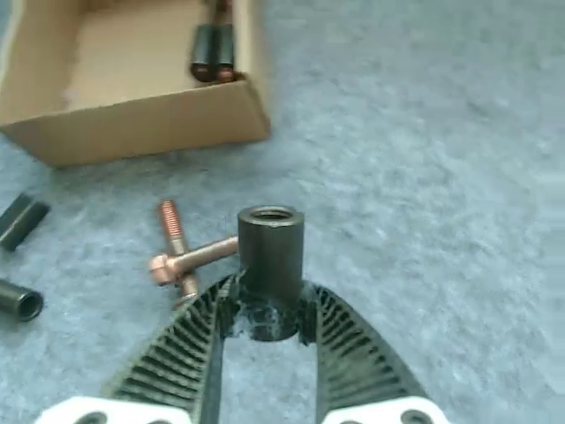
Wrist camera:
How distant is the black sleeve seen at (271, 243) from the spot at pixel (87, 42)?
approx. 28.2 cm
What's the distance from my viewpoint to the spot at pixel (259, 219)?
approx. 10.9 cm
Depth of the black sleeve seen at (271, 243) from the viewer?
approx. 10.5 cm
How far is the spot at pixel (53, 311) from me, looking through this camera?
approx. 22.1 cm
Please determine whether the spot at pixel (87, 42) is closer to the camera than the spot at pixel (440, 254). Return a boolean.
false
